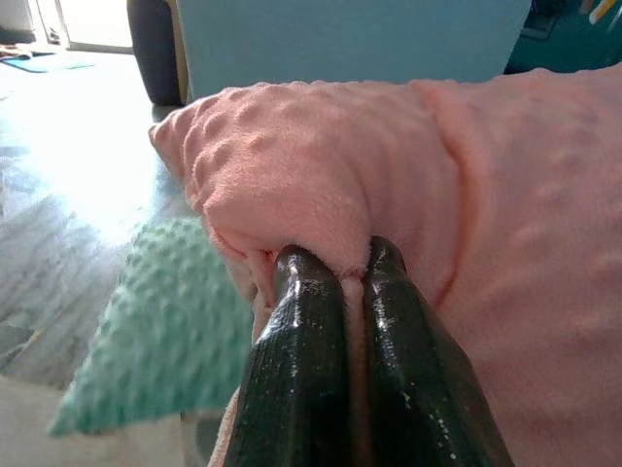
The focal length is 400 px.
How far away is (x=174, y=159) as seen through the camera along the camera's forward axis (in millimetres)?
189

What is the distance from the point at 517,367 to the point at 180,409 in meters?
0.245

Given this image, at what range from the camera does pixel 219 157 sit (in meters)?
0.127

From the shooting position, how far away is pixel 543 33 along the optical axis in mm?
921

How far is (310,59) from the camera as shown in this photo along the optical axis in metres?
0.418

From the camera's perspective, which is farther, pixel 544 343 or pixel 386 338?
pixel 544 343

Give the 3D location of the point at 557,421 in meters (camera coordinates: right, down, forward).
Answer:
(0.053, 0.041, 0.087)

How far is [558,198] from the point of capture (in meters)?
0.124

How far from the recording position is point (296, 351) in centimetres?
6.0

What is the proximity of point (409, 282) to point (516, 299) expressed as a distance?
0.043m

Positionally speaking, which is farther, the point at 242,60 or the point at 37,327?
the point at 37,327

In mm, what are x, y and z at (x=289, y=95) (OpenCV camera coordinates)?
(-10, -50, 143)

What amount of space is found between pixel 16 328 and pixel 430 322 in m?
0.922

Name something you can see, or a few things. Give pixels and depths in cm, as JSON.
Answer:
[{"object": "mint cushion", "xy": [159, 321], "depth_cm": 30.6}]

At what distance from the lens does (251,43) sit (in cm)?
40.2

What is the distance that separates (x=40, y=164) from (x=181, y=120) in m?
1.332

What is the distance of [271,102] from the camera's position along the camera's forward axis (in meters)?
0.139

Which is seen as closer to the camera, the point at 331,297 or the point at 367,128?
the point at 331,297
